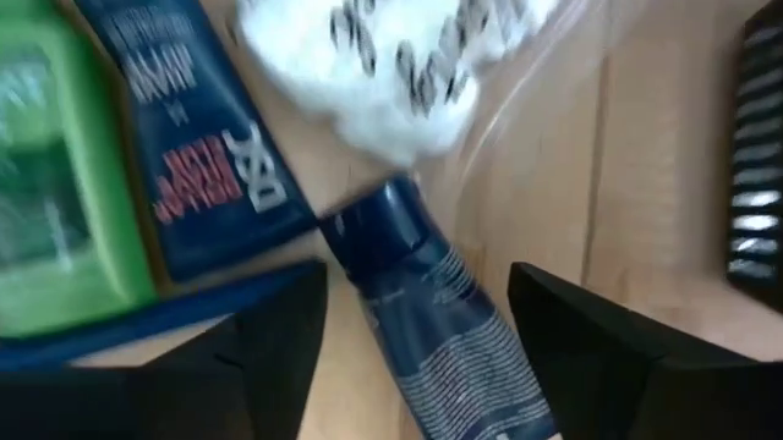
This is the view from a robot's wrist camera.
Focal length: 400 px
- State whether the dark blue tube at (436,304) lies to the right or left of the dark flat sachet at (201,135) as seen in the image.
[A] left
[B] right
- B
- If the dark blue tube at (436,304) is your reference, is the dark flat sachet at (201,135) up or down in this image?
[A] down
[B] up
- B
